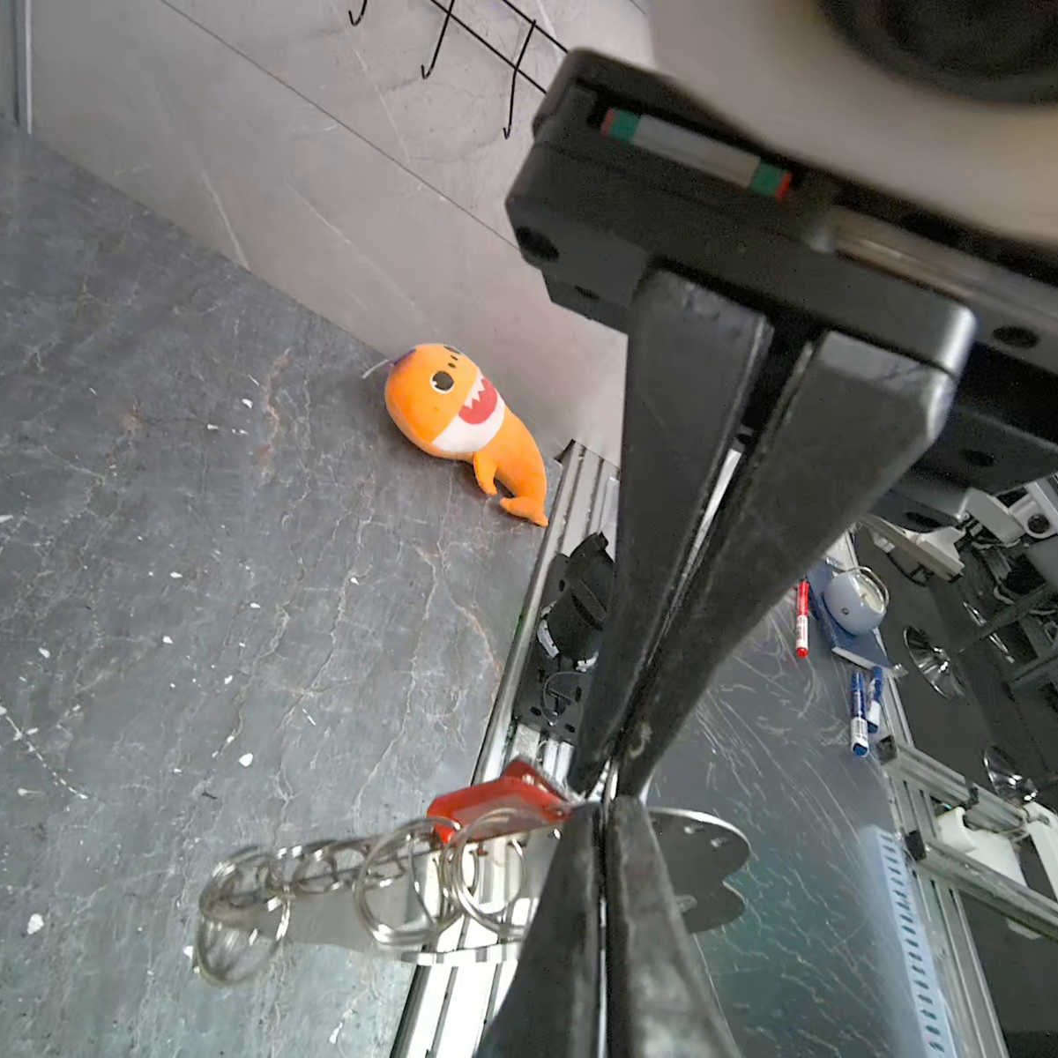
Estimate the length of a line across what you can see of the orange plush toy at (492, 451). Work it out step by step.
Actual size: about 21.2 cm
Endpoints: (400, 359), (544, 503)
Size in pixels = sqrt((544 - 400)^2 + (503 - 359)^2) = 204 px
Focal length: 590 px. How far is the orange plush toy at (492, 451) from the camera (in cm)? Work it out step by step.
Depth = focal length * actual size / size in pixels = 590 * 21.2 / 204 = 61.3 cm
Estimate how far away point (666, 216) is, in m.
0.085
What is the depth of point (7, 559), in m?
0.388
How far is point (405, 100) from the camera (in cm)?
63.4
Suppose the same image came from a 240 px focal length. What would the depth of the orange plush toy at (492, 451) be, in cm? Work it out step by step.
Depth = focal length * actual size / size in pixels = 240 * 21.2 / 204 = 24.9 cm
